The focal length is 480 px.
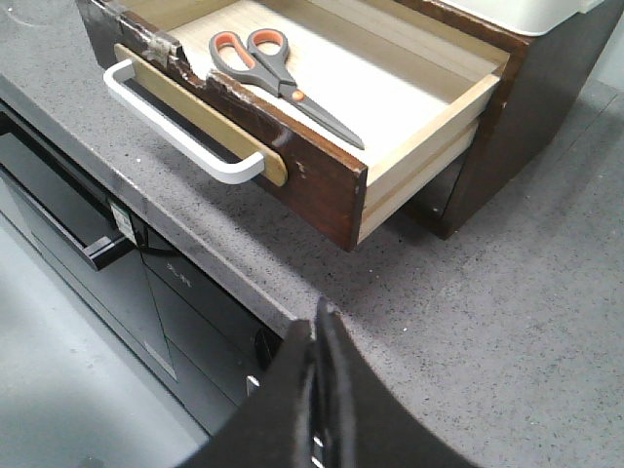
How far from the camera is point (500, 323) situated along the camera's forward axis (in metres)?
0.423

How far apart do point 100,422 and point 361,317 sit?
3.329 ft

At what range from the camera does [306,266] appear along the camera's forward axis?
1.469ft

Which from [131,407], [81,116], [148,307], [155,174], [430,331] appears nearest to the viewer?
[430,331]

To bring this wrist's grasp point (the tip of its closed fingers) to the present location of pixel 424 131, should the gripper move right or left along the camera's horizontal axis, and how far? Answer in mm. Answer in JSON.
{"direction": "right", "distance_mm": 73}

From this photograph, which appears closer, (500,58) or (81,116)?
(500,58)

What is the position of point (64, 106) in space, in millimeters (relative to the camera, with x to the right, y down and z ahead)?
(-292, -139, 579)

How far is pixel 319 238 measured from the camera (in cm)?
47.1

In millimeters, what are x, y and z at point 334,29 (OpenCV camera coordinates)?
(27, -197, 494)

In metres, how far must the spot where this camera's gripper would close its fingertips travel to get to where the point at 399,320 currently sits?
0.314

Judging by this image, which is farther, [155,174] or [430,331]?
[155,174]

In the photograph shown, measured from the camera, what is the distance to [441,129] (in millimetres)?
323

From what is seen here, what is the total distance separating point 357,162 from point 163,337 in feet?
2.371

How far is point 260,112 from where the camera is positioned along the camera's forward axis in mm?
302

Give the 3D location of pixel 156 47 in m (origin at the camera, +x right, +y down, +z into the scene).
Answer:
(-0.110, -0.126, 0.348)

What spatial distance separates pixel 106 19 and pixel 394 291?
0.329 meters

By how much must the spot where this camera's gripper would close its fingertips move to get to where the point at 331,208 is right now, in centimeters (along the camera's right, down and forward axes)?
(1.2, -4.1, 18.7)

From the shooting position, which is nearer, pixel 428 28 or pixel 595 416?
pixel 595 416

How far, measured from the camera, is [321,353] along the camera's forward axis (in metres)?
0.093

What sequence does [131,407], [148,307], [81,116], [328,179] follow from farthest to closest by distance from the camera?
[131,407]
[148,307]
[81,116]
[328,179]

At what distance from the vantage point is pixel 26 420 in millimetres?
1160

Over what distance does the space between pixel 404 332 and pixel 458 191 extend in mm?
136

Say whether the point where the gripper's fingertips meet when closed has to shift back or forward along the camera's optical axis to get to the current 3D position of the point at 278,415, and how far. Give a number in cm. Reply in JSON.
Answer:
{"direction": "back", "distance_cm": 4.3}

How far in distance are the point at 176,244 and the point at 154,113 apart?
0.624 feet

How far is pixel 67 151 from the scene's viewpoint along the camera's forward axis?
601 millimetres

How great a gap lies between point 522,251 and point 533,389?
0.146 meters

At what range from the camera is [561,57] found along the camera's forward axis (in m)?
0.397
